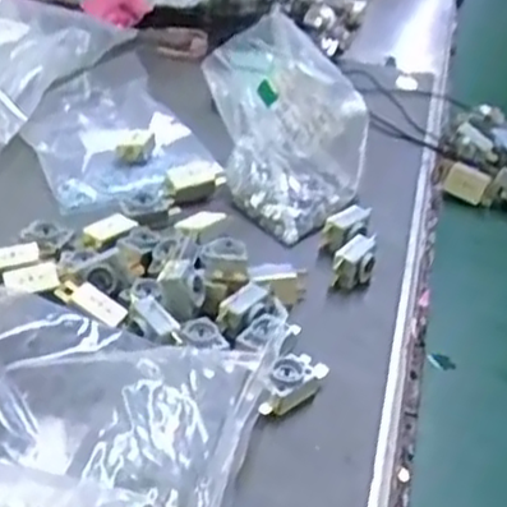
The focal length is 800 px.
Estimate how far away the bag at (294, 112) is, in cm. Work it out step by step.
Opposite edges: (219, 47), (341, 210)
True span ≈ 17.0 cm
Span in pixels = √((341 − 219)² + (210 − 47)²) = 204 px
Depth = focal length × true span ÷ span in pixels = 800 × 17.0 ÷ 204 = 66.7 cm
